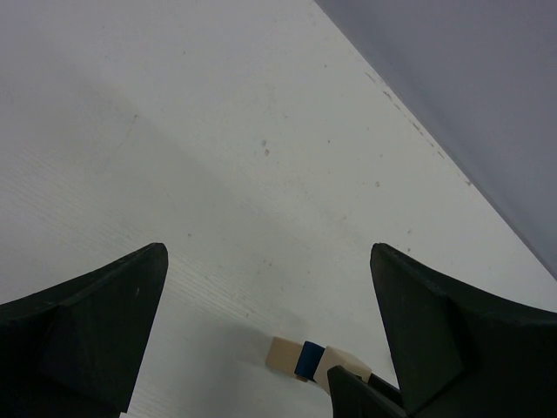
**Question:** From where this photo was taken, how far away is point (477, 205)?
**Answer:** 62.8 centimeters

**Question:** Distance between point (204, 139) and point (163, 299) please
**Answer:** 17.1 centimeters

**Question:** i need the depth for point (116, 286)
**Answer:** 10.5 centimeters

**Question:** What's the distance to point (204, 139) from the camera position?
**Answer:** 36.9 centimeters

**Question:** What's the front-to-back distance from point (125, 333) to point (163, 299), relative to the camera?
**Answer:** 20.6 centimeters

**Question:** Need the farther of point (197, 219) and point (507, 118) from the camera.
**Answer:** point (507, 118)

